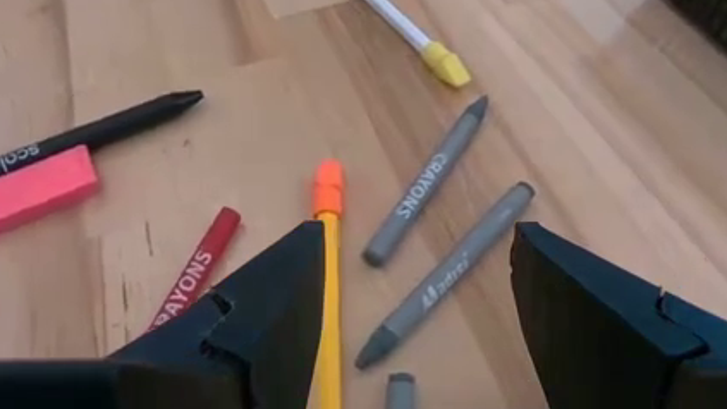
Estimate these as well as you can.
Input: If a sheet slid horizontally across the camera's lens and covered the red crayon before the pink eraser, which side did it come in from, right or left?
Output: Right.
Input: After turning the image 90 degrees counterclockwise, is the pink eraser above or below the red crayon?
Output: Below.
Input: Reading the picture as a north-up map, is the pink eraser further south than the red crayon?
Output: No.
